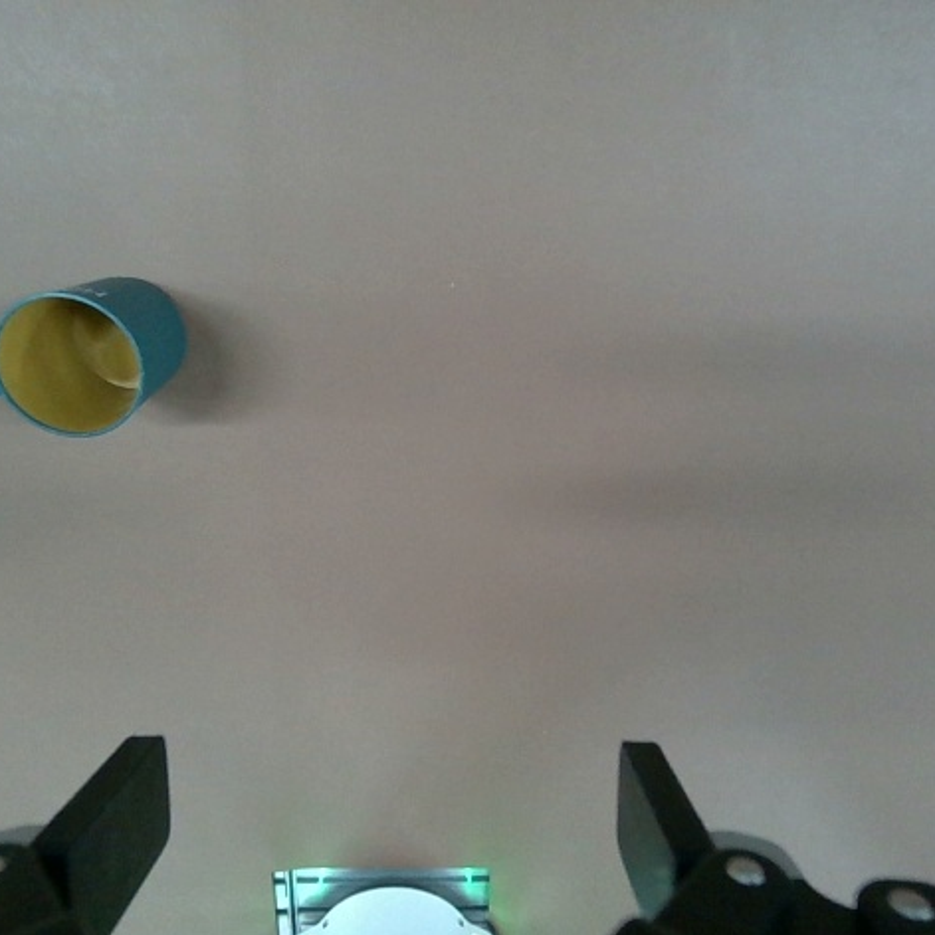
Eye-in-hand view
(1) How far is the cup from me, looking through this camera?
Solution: 51.1 centimetres.
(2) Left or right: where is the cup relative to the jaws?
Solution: Left.
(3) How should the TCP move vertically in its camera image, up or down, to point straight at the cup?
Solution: Up.
